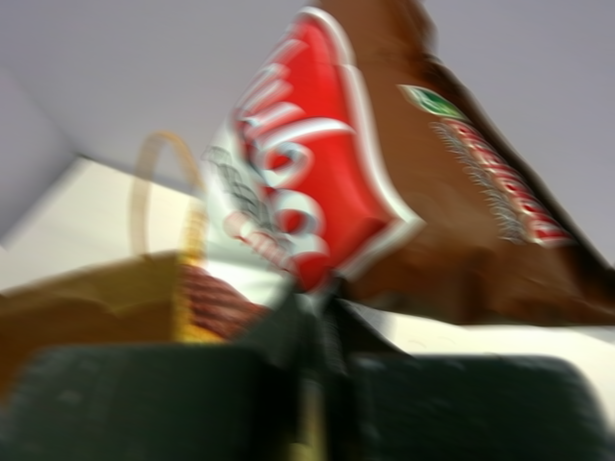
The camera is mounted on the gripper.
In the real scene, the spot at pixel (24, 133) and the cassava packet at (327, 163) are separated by 70.8 cm, point to point.
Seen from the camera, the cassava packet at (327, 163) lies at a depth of 10.8 cm.
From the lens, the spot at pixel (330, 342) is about 8.1 cm away.
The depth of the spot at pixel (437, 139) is 11.4 cm.
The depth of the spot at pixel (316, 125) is 11.4 cm.
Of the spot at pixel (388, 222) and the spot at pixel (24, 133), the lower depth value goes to the spot at pixel (388, 222).
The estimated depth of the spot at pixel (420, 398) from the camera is 3.1 cm.
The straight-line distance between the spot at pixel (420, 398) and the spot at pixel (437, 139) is 9.7 cm.
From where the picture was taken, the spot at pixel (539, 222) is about 10.3 cm away.
